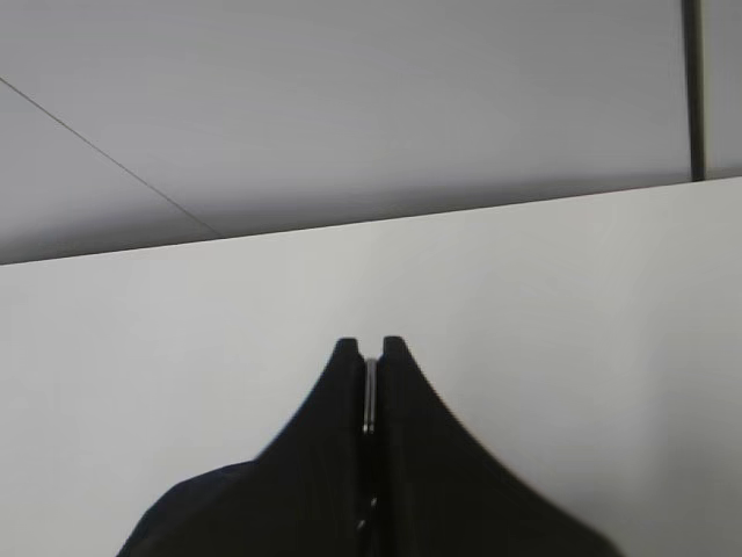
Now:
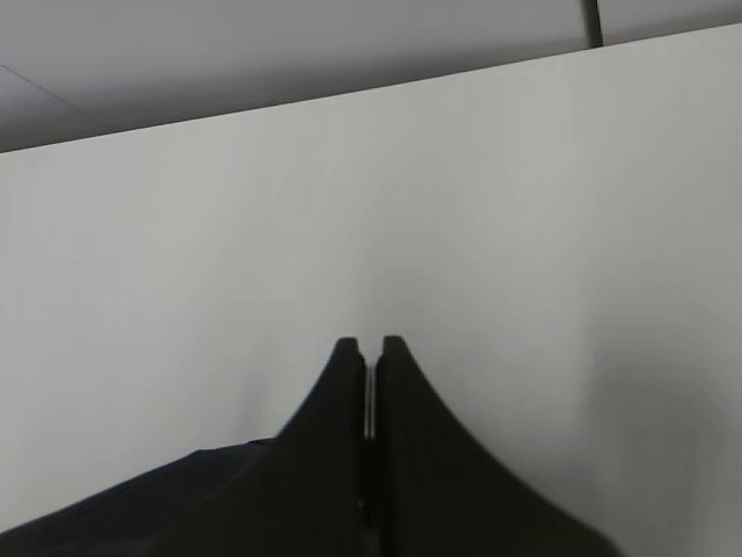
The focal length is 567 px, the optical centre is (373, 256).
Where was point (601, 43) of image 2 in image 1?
[702, 178]
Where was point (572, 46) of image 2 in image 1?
[675, 179]
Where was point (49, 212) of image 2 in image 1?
[168, 309]
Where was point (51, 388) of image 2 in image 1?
[162, 480]
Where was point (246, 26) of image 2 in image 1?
[372, 153]
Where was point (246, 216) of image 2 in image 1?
[362, 320]
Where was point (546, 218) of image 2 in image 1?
[670, 337]
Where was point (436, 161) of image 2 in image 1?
[552, 278]
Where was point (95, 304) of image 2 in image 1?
[210, 398]
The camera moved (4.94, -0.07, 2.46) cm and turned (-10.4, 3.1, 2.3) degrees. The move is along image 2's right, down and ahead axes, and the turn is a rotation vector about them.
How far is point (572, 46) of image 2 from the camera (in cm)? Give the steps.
Match in image 1: (675, 179)
Lens distortion: small
Corrected for the turn = (675, 179) rotated by (10.4, -3.1, -2.3) degrees = (643, 62)
Parallax in x = 643 − 572 = 71 px
Pixels from centre = 643 − 373 = 270 px
Depth = (focal length × move right − pixels from centre × move ahead) / parallax = (567 × 4.94 − 270 × 2.46) / 71 = (2800.98 − 664.2) / 71 = 2136.78 / 71 = 30.1 cm
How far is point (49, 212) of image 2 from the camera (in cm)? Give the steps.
Match in image 1: (168, 309)
Lens distortion: small
Corrected for the turn = (168, 309) rotated by (10.4, -3.1, -2.3) degrees = (133, 215)
Parallax in x = 133 − 49 = 84 px
Pixels from centre = 133 − 373 = -240 px
Depth = (focal length × move right − pixels from centre × move ahead) / parallax = (567 × 4.94 − (-240) × 2.46) / 84 = (2800.98 − (-590.4)) / 84 = 3391.38 / 84 = 40.4 cm
